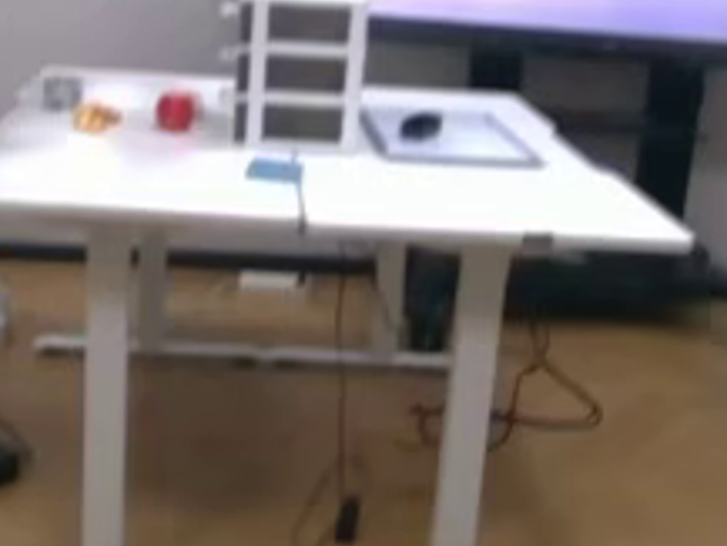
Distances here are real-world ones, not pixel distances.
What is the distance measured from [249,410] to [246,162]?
0.85m

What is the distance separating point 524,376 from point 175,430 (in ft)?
3.11

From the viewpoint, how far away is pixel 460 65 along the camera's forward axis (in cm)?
319.7

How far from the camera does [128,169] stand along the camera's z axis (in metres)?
1.80

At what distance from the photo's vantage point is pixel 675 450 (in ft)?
8.55

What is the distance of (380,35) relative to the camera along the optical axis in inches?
115.57

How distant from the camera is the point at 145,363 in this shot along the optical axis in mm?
2759

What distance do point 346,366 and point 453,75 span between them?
949mm

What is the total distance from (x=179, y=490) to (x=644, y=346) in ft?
4.92

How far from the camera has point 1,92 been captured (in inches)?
127.82

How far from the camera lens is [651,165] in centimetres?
325.1

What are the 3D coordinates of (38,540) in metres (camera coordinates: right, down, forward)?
(-0.600, 0.489, 2.012)

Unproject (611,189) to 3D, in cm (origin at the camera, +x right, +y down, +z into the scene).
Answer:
(43.0, -15.1, 194.5)

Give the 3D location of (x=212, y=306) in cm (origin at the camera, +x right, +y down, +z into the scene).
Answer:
(-44.5, 9.2, 317.9)

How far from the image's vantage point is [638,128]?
3204 mm

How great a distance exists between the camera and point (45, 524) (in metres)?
2.07
